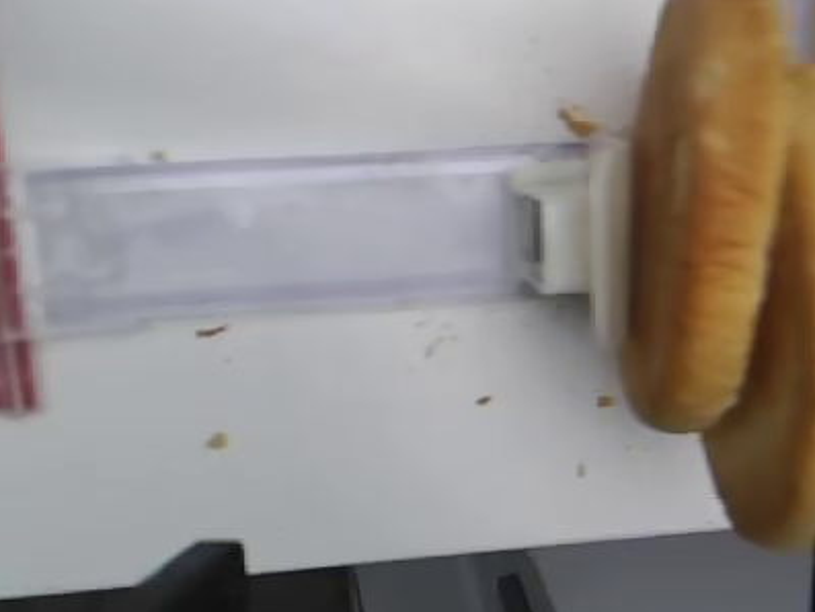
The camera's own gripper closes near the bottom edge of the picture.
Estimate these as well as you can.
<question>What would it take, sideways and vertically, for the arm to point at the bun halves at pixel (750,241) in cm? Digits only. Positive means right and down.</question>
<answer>3.4, -3.3</answer>
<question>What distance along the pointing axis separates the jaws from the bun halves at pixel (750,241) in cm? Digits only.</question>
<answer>4.9</answer>
